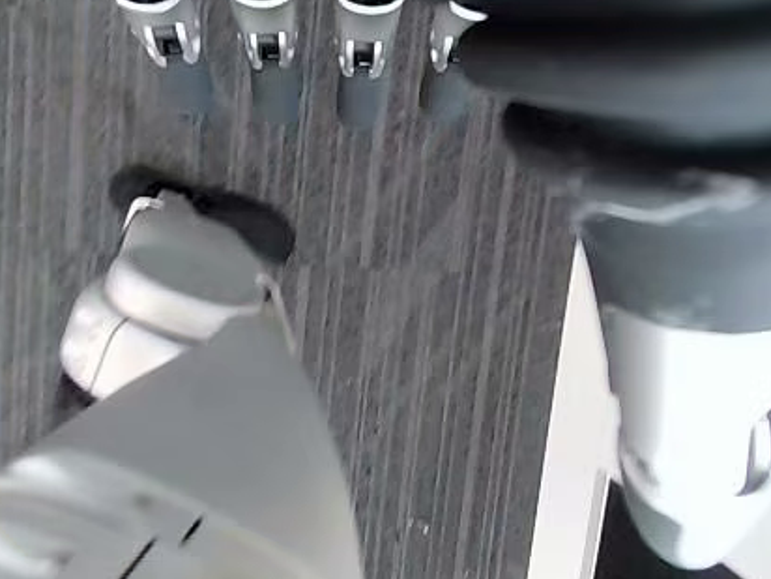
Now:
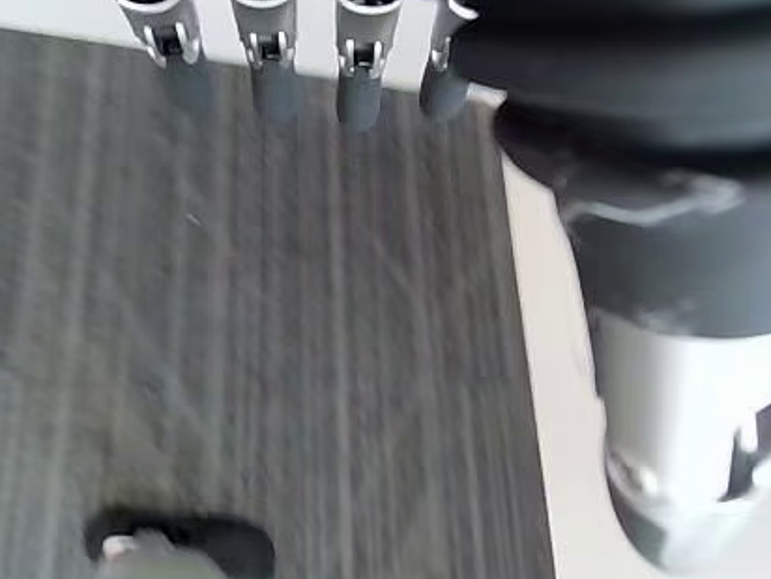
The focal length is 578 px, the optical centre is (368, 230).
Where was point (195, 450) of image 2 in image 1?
[220, 127]
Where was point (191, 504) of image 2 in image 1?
[216, 179]
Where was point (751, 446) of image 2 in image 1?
on the gripper
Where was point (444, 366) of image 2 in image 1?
hidden
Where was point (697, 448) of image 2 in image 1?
on the gripper
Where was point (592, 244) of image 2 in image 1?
on the gripper
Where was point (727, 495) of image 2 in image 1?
on the gripper
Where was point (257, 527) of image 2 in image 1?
[281, 210]
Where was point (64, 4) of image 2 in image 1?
out of view
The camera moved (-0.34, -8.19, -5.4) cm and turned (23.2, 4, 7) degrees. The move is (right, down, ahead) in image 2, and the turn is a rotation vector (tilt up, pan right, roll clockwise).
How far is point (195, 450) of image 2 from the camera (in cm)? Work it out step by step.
Match in image 1: (220, 127)
Lens distortion: small
Corrected for the turn = (220, 127) rotated by (-23.2, -4, -7) degrees = (176, 387)
Parallax in y = 387 - 450 = -63 px
Pixels from centre = 387 - 230 = 157 px
Depth = (focal length · move down - pixels from centre · move ahead) / parallax = (578 · (-8.19) - 157 · (-5.4)) / (-63) = (-4733.82 - (-847.8)) / (-63) = -3886.02 / (-63) = 61.7 cm
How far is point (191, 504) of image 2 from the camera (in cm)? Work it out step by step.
Match in image 1: (216, 179)
Lens distortion: small
Corrected for the turn = (216, 179) rotated by (-23.2, -4, -7) degrees = (171, 444)
Parallax in y = 444 - 504 = -60 px
Pixels from centre = 444 - 230 = 214 px
Depth = (focal length · move down - pixels from centre · move ahead) / parallax = (578 · (-8.19) - 214 · (-5.4)) / (-60) = (-4733.82 - (-1155.6)) / (-60) = -3578.22 / (-60) = 59.6 cm
